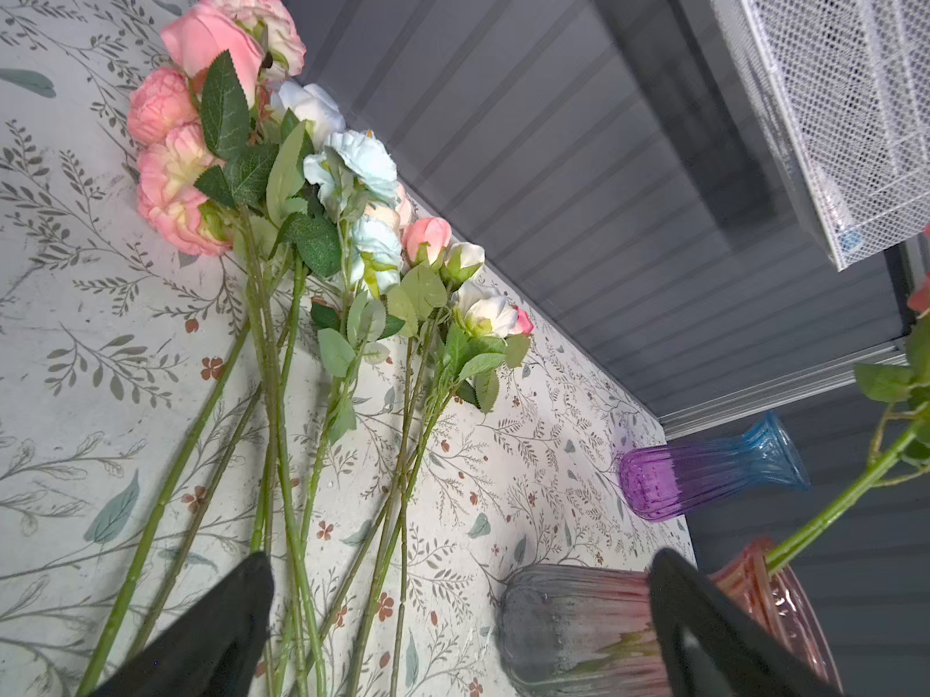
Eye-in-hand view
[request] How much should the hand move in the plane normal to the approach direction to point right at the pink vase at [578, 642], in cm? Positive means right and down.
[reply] [9.0, 22.8]
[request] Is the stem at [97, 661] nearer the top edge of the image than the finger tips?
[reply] no
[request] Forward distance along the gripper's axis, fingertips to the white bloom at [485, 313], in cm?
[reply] 34.0
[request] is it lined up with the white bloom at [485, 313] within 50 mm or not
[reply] no
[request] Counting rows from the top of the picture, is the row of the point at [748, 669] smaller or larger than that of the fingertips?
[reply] larger
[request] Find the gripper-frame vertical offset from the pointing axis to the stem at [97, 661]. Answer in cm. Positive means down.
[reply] 10.6
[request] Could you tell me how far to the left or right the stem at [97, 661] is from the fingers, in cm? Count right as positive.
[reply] -16.0
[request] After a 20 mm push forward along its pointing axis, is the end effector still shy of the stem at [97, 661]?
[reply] yes
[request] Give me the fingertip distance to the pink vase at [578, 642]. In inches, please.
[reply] 10.5
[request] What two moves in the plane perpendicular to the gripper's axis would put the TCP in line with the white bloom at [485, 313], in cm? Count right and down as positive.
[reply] [3.2, 7.3]
